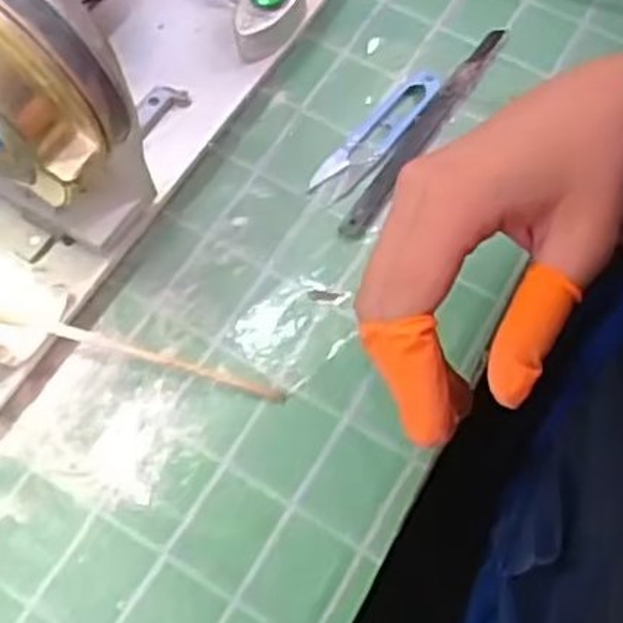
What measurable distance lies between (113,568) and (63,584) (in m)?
0.023

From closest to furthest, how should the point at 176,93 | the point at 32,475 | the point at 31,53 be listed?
the point at 31,53
the point at 32,475
the point at 176,93

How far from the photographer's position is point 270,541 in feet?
1.410

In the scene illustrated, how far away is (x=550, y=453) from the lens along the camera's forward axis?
1.554 feet

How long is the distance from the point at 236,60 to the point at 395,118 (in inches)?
3.77

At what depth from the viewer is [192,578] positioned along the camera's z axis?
0.428 m

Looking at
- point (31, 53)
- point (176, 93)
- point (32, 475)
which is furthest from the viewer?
point (176, 93)

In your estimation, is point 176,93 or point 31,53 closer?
point 31,53

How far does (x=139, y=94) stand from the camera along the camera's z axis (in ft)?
1.636

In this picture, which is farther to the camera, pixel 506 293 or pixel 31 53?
pixel 506 293

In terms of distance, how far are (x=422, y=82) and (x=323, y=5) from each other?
8.1 cm

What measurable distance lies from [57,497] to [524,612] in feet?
0.779

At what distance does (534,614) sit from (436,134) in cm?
26.0

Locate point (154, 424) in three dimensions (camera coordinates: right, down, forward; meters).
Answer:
(-0.076, 0.054, 0.457)

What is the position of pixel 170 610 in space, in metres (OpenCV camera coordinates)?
(-0.062, 0.131, 0.423)

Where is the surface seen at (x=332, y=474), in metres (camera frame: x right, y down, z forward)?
(0.010, 0.077, 0.445)

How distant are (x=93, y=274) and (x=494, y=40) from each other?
271 millimetres

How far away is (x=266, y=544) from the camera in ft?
1.412

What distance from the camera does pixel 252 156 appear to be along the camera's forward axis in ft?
1.674

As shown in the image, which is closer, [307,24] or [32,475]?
[32,475]

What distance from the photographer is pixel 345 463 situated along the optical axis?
447 mm

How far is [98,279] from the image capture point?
467mm

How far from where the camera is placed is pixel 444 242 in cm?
32.3
